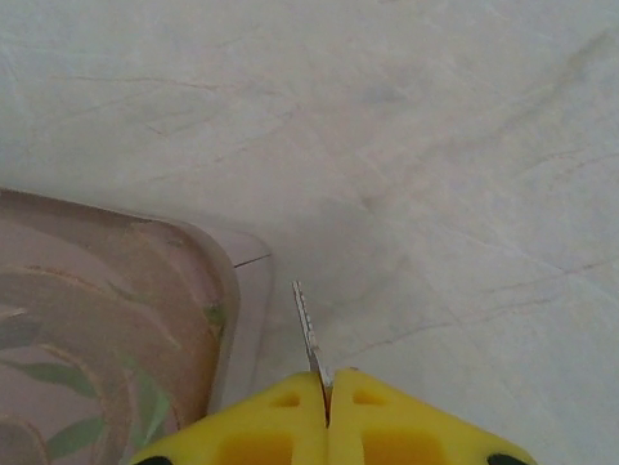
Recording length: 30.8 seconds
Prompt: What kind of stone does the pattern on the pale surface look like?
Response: Marble

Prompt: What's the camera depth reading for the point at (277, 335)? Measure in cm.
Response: 16.3 cm

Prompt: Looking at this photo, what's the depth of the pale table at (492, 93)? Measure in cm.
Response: 15.9 cm

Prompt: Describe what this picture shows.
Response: A yellow gripper holds a narrow, silvery object over a pale veined surface, with a brownish, round-cornered item decorated with green leaves at the left.

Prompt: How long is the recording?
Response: 30.8 seconds

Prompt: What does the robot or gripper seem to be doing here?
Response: The gripper seems to be holding a thin metallic item above a surface.

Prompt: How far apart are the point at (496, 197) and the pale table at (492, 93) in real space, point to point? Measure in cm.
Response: 3.3 cm

